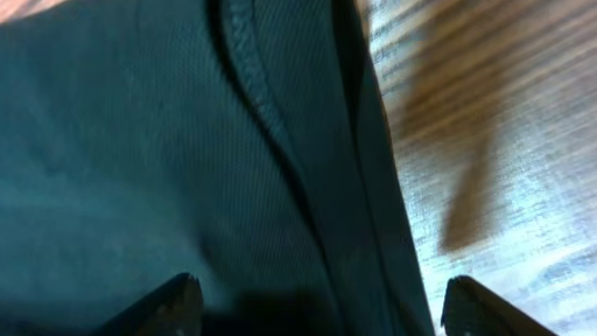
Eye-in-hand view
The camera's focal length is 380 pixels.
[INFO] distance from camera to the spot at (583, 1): 2.8 in
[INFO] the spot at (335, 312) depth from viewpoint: 4.5 in
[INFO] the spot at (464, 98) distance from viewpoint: 3.4 in
